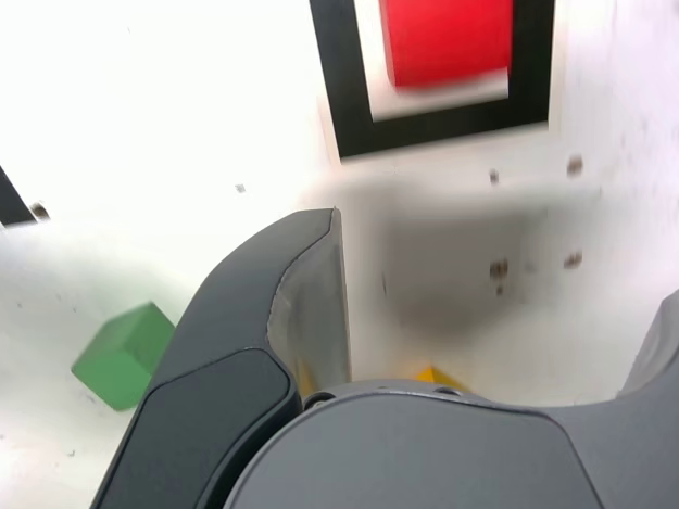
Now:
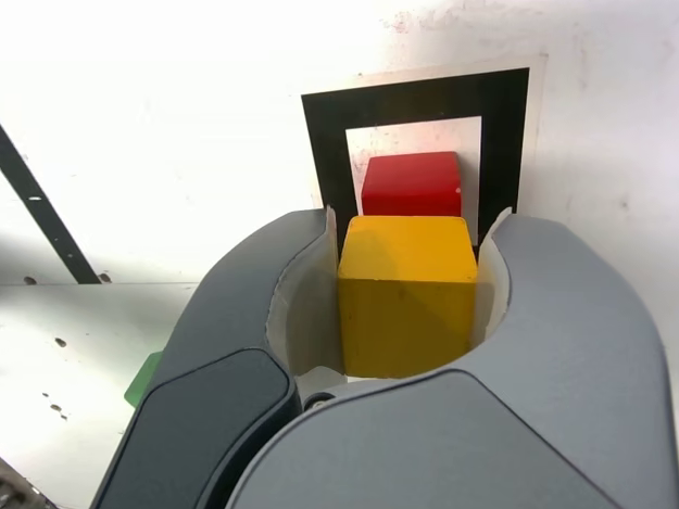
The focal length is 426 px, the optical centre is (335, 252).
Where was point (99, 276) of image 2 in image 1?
[32, 210]
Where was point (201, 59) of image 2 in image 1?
out of view
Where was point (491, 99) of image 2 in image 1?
out of view
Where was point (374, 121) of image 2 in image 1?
out of view
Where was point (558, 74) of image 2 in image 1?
out of view
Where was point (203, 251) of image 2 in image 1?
[166, 153]
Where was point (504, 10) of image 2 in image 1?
out of view
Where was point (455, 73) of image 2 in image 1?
out of view
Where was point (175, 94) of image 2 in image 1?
out of view
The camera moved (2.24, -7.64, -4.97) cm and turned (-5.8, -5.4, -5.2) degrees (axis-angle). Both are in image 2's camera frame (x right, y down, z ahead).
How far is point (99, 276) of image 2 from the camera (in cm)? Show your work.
Match in image 1: (32, 210)
Lens distortion: small
Without the rotation = (32, 210) rotated by (5.8, 5.4, 5.2) degrees = (91, 145)
Disparity in y = 145 - 276 = -131 px
Pixels from centre = 145 - 252 = -107 px
Depth = (focal length × move down - pixels from centre × move ahead) / disparity = (426 × (-7.64) - (-107) × (-4.97)) / (-131) = (-3254.64 - 531.79) / (-131) = -3786.43 / (-131) = 28.9 cm
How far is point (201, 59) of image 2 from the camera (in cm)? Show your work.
Match in image 1: out of view, so can't triangulate
Depth ≈ 19.2 cm
